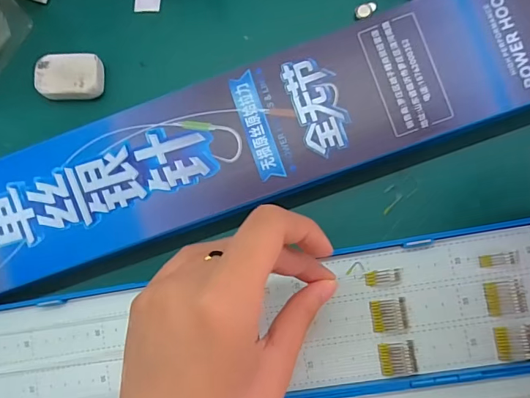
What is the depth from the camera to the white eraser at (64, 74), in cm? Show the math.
Opposite edges: (33, 78), (105, 76)
Actual span parallel to the image plane ≈ 5.2 cm
Span in pixels = √((105 − 33)² + (78 − 76)²) = 72 px
Focal length ≈ 420 px
Depth = focal length × actual span ÷ span in pixels = 420 × 5.2 ÷ 72 = 30.3 cm
